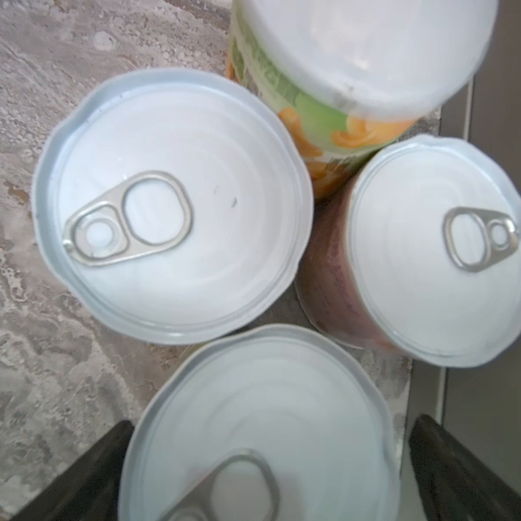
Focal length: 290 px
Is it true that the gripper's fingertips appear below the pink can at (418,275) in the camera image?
Yes
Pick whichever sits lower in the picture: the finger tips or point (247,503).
Point (247,503)
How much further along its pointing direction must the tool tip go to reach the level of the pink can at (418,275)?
0.024 meters
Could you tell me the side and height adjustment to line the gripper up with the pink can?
Right: 0.049 meters, then up: 0.042 meters
